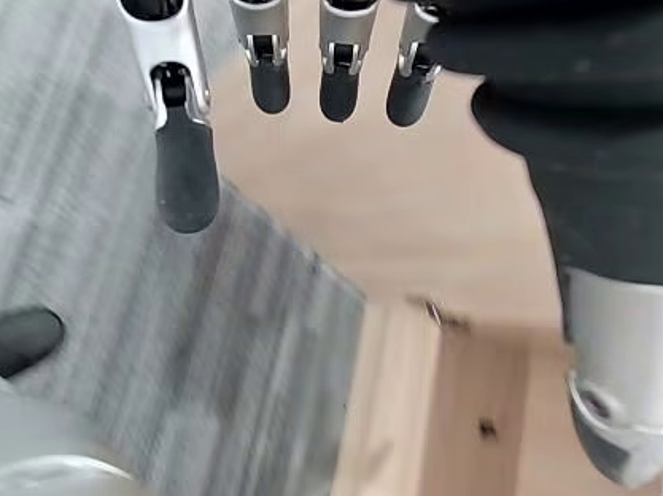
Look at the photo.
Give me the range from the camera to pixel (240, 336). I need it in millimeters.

669 mm.

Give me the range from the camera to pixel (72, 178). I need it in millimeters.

561 mm.

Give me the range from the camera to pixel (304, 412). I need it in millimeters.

719 mm.

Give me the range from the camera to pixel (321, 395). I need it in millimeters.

736 mm.

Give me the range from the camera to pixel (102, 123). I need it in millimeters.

582 mm.

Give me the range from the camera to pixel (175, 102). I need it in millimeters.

117 mm.

